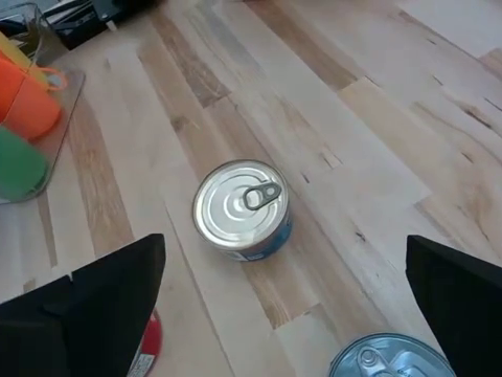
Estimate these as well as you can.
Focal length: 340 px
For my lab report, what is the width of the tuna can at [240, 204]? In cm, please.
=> 8.3 centimetres.
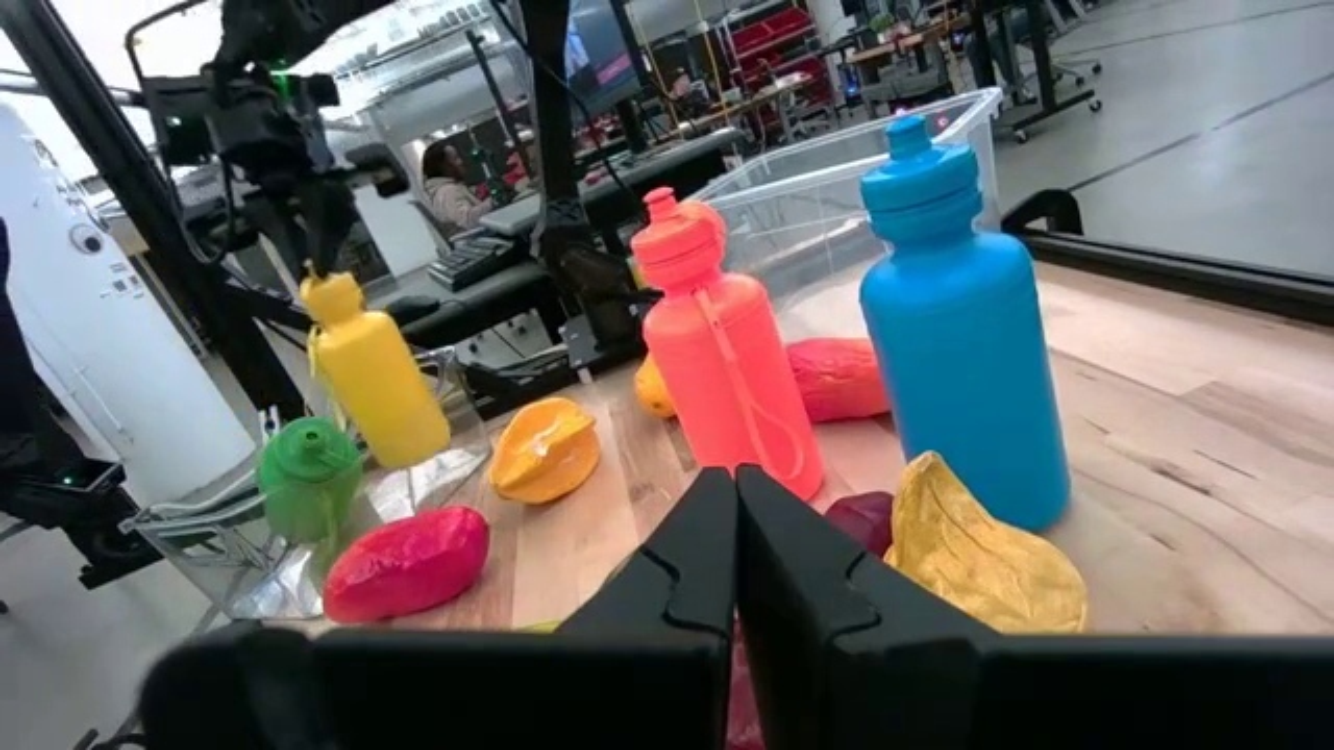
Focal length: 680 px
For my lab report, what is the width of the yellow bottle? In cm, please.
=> 7.3 centimetres.
